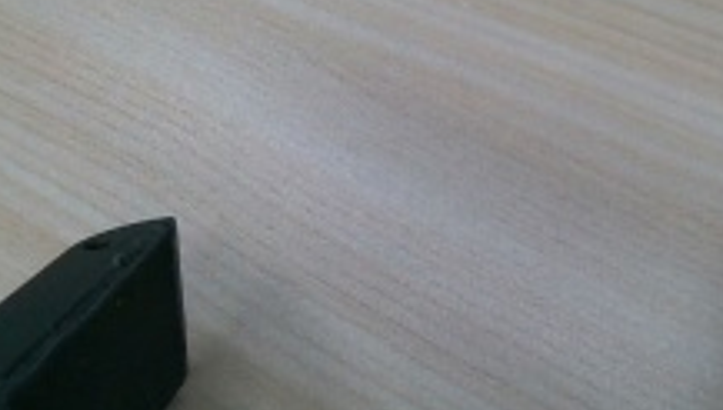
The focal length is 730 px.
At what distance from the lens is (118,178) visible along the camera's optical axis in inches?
4.76

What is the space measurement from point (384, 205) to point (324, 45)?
3.4 centimetres

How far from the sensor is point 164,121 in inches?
4.93

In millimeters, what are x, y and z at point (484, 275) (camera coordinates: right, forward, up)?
(19, 108, -11)

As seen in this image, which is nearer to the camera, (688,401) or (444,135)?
(688,401)

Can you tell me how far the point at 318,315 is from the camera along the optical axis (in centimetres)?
10.8

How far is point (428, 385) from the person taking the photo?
10.2 centimetres

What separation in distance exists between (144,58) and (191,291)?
0.151ft

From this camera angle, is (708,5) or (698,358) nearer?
(698,358)

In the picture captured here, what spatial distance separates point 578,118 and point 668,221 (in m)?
0.02

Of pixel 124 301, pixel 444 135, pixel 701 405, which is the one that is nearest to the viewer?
pixel 124 301

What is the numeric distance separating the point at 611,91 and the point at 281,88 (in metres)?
0.06

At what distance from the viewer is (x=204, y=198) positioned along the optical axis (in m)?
0.12

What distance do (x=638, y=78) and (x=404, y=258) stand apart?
52 millimetres

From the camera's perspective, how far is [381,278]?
0.11 metres

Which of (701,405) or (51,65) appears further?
(51,65)

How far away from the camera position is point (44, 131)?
126 mm

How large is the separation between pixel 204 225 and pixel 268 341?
2.2cm

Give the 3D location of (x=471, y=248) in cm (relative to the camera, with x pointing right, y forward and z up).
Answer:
(1.7, 11.0, -0.7)

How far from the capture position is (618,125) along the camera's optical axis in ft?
0.39

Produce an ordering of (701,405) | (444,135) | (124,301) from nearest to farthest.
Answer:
1. (124,301)
2. (701,405)
3. (444,135)

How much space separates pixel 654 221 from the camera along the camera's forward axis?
0.11m

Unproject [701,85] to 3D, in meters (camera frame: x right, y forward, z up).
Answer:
(0.059, 0.121, 0.021)
